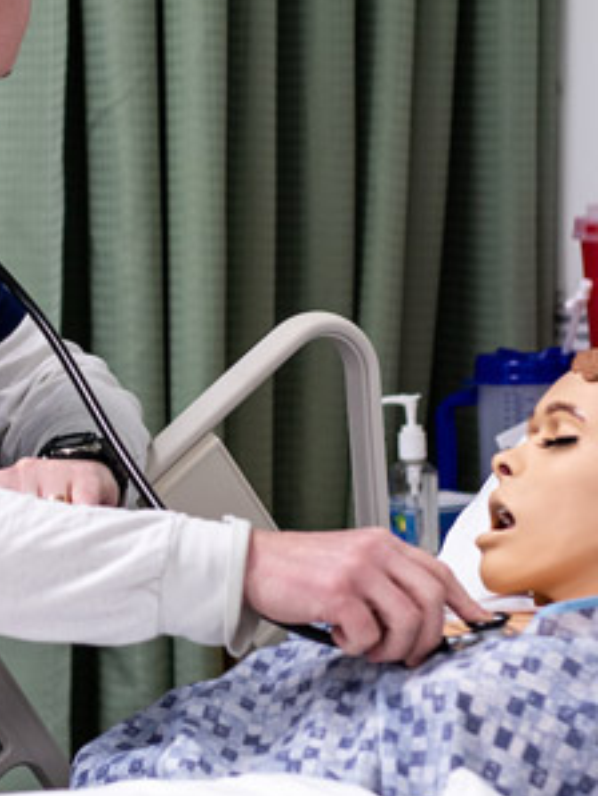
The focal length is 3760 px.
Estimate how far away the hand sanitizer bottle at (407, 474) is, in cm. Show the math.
Edges: (406, 394), (416, 546)
True size ≈ 12.4 cm
Size in pixels = √((416 - 406)² + (546 - 394)²) = 152 px
Distance from the camera = focal length · true size / size in pixels = 3760 · 12.4 / 152 = 306.7 cm
